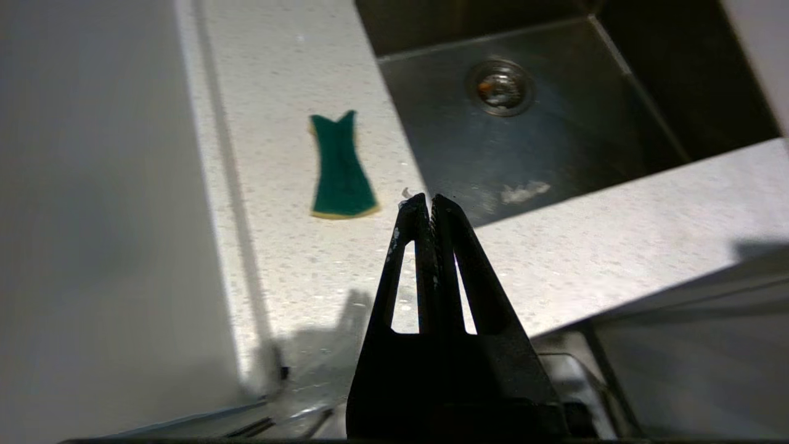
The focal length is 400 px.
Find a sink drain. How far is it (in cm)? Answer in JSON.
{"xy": [500, 85], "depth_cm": 69.6}
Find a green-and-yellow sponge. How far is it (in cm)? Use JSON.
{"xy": [346, 201], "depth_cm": 33.0}
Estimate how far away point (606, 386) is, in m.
1.004
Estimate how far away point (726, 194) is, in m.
0.393
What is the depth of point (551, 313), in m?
0.325
